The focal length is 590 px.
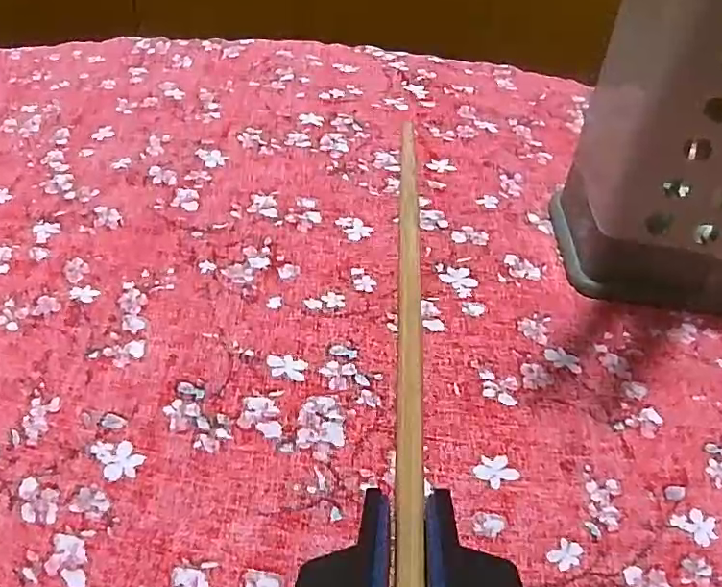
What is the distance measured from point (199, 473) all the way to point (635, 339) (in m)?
0.134

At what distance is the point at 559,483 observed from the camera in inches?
5.30

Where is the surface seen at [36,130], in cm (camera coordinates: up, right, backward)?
(7.9, -15.0, -23.8)

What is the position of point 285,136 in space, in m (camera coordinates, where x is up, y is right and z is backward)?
(0.065, -0.031, -0.239)

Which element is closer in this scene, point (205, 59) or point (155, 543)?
point (155, 543)

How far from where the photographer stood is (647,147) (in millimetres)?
149

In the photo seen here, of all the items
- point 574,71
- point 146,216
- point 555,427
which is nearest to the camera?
point 555,427

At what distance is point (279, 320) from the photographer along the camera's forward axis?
0.166 m

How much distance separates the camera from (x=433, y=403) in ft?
0.491

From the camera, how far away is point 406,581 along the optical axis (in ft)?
0.319

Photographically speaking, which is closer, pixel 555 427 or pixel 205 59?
pixel 555 427

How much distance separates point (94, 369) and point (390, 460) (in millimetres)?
83

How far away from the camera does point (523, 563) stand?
0.391 ft

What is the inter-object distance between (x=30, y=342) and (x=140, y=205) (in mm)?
68

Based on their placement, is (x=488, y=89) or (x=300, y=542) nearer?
(x=300, y=542)

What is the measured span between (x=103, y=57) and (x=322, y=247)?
210 mm

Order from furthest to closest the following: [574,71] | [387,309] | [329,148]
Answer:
[574,71] > [329,148] > [387,309]

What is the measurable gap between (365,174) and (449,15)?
45.46 inches

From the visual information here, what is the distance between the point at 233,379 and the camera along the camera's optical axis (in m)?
0.150

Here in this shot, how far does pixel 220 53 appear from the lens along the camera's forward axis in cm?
29.8

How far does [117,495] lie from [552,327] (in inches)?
5.13

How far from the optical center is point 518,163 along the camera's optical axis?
0.239m

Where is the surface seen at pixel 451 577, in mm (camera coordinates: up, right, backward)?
(-43, 14, -83)
